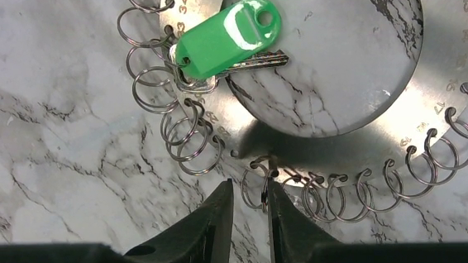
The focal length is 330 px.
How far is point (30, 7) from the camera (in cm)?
15.6
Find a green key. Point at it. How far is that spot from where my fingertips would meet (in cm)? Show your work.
Where the fingertips would meet: at (250, 187), depth ≈ 14.9 cm
Green key: at (245, 27), depth ≈ 13.6 cm
Forward = object depth − fingertip depth = 13.6 − 14.9 = -1.3 cm
Right of the fingertips ≈ -0.1 cm
Down from the fingertips ≈ -6.9 cm
Distance = √(forward² + right² + down²) = √((-1.3)² + (-0.1)² + (-6.9)²) = 7.0 cm
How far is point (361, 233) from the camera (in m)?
0.173
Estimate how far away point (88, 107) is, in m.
0.171
